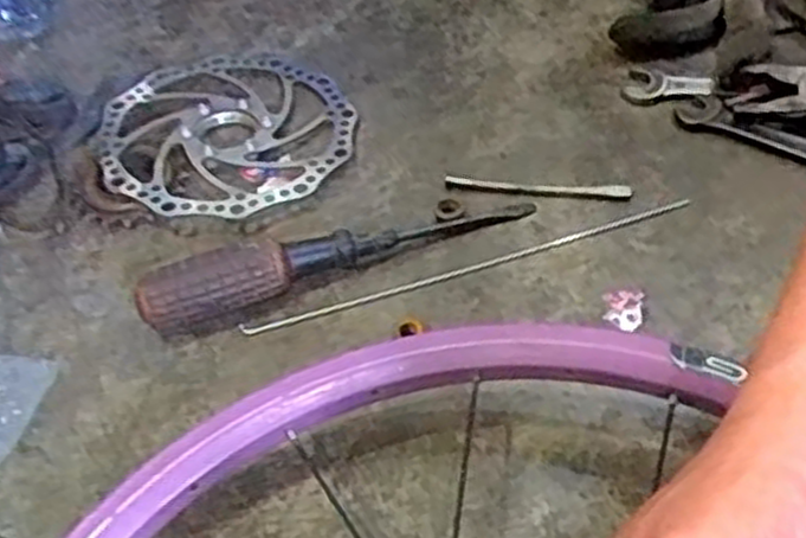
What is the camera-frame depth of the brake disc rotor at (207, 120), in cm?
56.8
